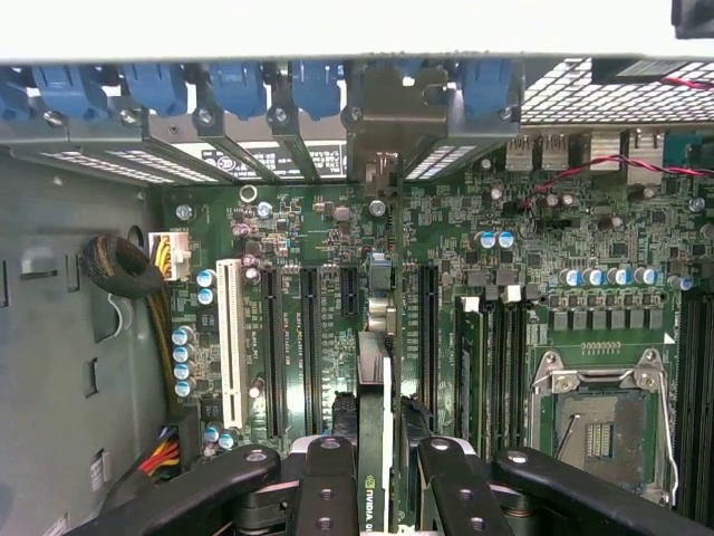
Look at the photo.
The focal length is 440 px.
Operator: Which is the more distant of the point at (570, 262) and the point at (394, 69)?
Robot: The point at (570, 262)
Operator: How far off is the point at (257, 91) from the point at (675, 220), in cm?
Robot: 23.3 cm
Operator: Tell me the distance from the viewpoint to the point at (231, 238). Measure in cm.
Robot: 22.9 cm
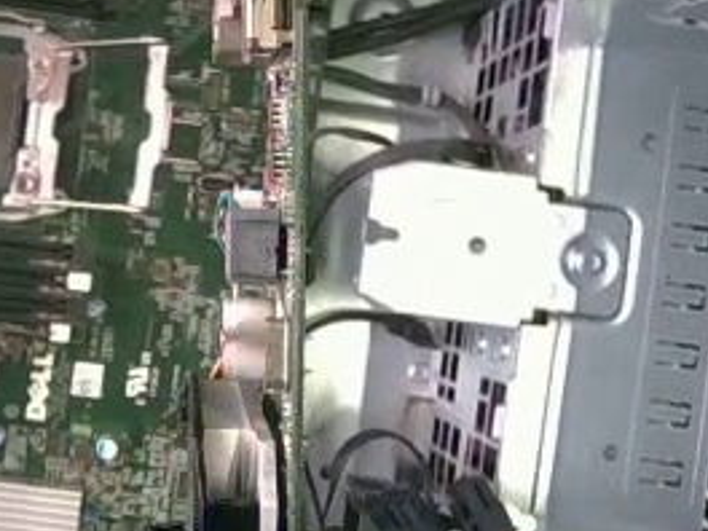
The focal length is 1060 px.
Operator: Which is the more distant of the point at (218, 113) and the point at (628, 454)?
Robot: The point at (218, 113)
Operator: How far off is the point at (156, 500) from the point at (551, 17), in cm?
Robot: 22.7 cm
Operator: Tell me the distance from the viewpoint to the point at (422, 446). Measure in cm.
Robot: 43.2 cm
